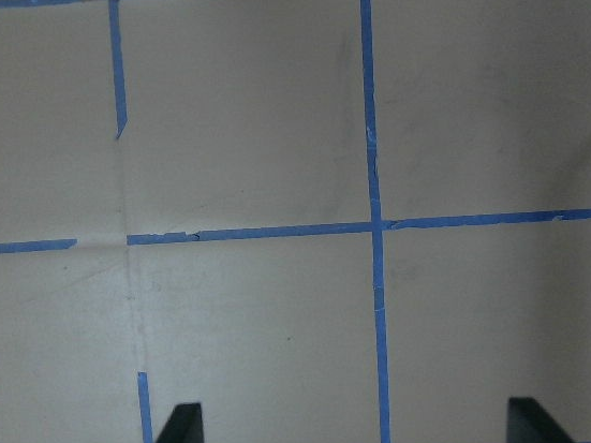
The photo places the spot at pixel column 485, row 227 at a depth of 486mm.
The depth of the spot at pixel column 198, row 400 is 518mm.
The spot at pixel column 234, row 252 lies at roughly 502mm from the camera.
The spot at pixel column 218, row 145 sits 493mm from the camera.
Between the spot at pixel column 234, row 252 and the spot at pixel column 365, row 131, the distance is 176mm.
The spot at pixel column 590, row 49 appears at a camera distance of 467mm.
